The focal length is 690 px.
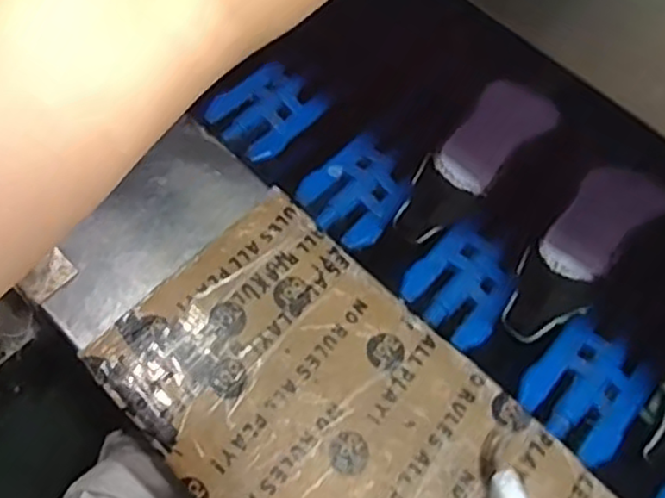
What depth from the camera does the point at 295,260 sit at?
0.647 metres

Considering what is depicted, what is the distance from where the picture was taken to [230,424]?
22.97 inches

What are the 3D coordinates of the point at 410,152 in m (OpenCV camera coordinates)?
(0.077, -0.108, 0.760)

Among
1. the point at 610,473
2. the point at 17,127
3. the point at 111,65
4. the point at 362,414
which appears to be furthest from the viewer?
the point at 610,473

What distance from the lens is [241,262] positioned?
0.637 meters

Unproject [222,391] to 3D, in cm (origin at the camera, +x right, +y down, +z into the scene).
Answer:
(-9.8, 11.8, 59.2)

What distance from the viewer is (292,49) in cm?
76.9

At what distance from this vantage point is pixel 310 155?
741 millimetres

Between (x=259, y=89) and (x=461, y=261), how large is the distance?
0.283m

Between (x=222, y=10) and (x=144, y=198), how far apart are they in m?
0.453

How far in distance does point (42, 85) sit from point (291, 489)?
18.05 inches

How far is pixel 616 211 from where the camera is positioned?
698mm

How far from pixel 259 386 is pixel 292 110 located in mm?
314

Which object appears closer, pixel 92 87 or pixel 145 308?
pixel 92 87

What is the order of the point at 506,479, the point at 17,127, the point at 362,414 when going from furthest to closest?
the point at 362,414 > the point at 506,479 > the point at 17,127

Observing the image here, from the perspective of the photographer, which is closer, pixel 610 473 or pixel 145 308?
pixel 145 308

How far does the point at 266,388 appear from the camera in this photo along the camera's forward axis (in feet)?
1.967

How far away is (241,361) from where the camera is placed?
60.4 cm

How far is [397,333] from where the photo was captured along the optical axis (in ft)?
2.091

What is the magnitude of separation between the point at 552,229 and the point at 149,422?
38.9 cm

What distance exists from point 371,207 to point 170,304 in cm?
23.4

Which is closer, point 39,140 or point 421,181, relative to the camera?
point 39,140

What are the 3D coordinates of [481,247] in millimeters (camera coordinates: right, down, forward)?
(142, -6, 728)
